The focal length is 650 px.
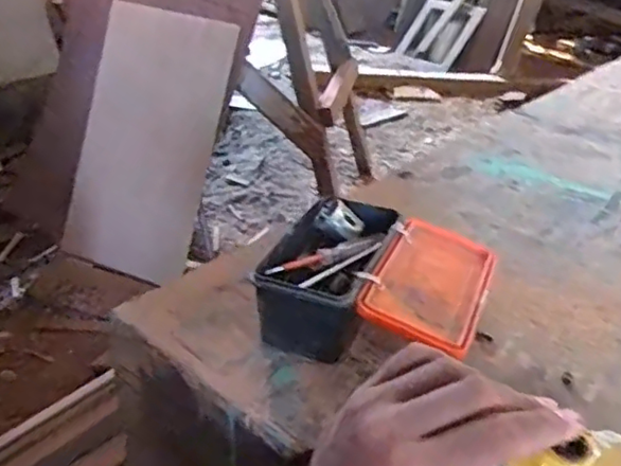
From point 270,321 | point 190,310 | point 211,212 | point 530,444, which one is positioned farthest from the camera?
point 211,212

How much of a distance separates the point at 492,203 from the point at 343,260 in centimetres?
26.9

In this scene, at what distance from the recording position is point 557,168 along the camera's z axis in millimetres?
795

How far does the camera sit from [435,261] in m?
0.500

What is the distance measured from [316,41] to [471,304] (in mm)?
1978

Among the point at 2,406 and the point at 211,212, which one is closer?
the point at 2,406

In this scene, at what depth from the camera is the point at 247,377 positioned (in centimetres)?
45.6

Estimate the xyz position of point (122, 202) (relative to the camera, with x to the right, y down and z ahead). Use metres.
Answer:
(-0.497, -0.080, 1.717)

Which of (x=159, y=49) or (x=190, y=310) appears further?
(x=159, y=49)

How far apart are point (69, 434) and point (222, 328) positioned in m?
0.882

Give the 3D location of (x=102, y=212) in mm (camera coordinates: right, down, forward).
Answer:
(-561, -56, 1752)

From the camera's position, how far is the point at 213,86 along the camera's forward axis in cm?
168.0

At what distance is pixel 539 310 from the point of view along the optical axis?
53.3cm

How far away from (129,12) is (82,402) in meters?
0.982

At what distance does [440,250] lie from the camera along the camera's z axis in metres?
0.513

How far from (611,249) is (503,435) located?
388mm

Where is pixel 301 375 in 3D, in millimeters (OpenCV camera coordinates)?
(-6, 100, 457)

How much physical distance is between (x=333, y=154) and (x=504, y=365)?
7.433 ft

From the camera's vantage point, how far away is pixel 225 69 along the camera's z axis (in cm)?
167.7

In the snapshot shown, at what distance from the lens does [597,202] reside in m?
0.711

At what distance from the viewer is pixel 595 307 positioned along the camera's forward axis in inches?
21.32

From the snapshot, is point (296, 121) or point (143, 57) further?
point (296, 121)

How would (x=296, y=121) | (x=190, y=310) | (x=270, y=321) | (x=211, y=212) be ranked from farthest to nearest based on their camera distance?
1. (x=211, y=212)
2. (x=296, y=121)
3. (x=190, y=310)
4. (x=270, y=321)
